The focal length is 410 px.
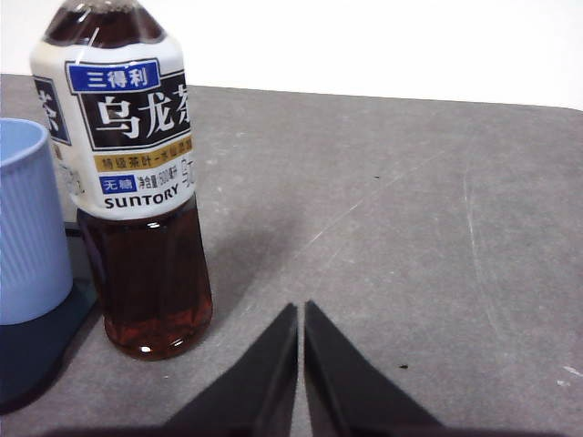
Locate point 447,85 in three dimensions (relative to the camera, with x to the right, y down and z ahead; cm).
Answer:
(24.3, -21.6, 67.3)

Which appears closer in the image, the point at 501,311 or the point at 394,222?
the point at 501,311

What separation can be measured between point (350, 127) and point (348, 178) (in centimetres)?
15.0

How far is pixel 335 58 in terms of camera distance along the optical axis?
65.8 cm

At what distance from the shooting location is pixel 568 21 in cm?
61.1

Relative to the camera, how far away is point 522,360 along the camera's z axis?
255mm

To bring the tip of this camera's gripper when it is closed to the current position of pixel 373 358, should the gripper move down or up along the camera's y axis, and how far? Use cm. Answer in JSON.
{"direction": "down", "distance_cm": 5.7}

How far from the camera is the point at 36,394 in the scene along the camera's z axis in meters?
0.22

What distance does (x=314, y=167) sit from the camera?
18.27 inches

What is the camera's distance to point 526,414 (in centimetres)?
22.6

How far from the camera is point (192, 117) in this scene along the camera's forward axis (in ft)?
1.87

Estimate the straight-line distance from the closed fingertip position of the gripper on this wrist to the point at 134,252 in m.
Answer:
0.11

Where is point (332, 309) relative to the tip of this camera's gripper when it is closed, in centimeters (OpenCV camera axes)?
(2.2, 3.4, 16.1)

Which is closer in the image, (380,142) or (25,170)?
(25,170)

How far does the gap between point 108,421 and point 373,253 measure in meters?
0.22

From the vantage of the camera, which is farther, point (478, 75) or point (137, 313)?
point (478, 75)

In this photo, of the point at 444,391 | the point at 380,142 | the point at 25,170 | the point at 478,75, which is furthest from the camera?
the point at 478,75

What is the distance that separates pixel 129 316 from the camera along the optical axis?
223 millimetres

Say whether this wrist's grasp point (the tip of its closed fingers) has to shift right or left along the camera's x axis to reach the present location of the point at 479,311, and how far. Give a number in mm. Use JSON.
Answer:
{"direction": "right", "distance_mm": 125}

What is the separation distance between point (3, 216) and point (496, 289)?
321 mm

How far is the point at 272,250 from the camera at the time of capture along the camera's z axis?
1.098ft

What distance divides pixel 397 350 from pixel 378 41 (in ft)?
1.73

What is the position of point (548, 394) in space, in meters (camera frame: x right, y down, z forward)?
(0.144, 0.102, 0.237)

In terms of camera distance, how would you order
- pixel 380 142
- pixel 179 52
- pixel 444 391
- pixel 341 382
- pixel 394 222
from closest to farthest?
pixel 341 382 < pixel 179 52 < pixel 444 391 < pixel 394 222 < pixel 380 142

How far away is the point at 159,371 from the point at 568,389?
238 millimetres

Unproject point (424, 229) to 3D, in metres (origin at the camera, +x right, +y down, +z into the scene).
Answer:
(0.113, 0.011, 0.370)
